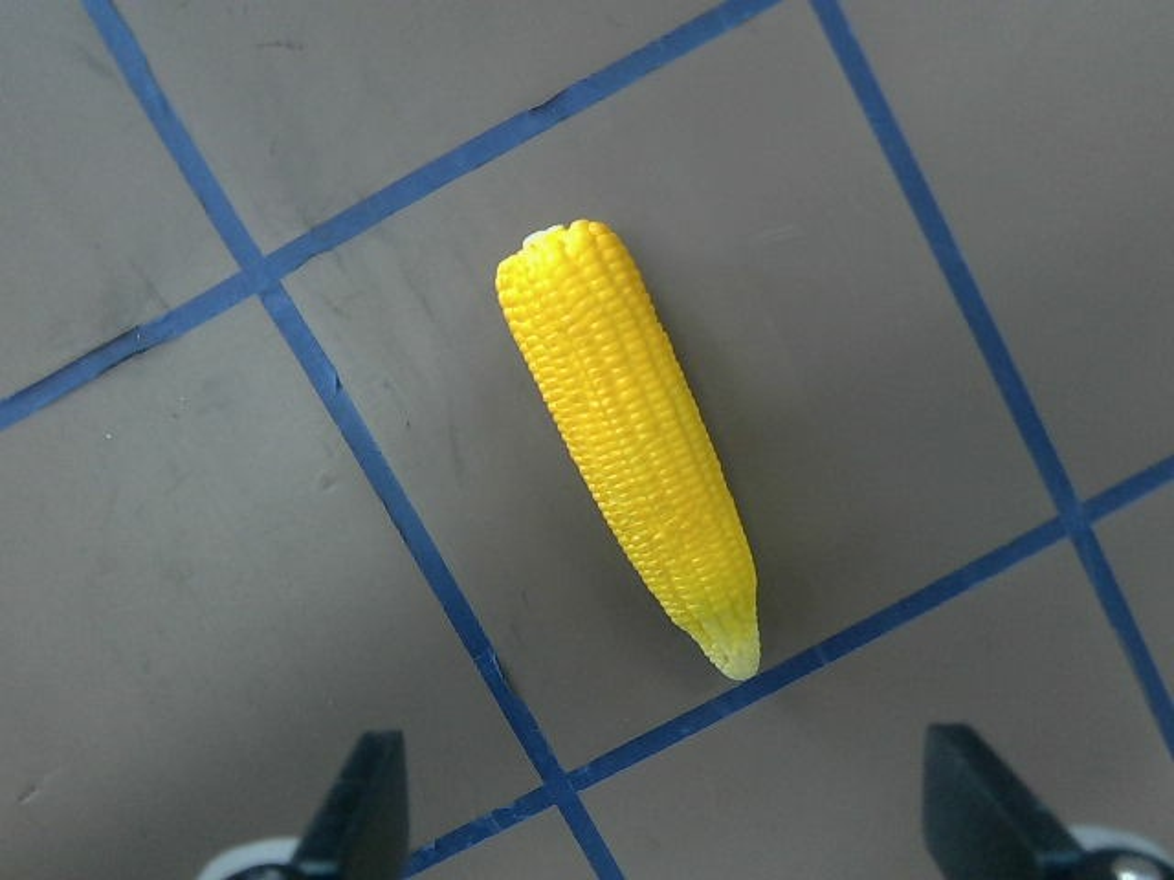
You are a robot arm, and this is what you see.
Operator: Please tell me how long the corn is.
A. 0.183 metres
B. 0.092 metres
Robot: A
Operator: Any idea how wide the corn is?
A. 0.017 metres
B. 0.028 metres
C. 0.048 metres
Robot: C
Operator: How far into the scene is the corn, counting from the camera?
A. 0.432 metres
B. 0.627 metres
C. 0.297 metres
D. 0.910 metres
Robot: C
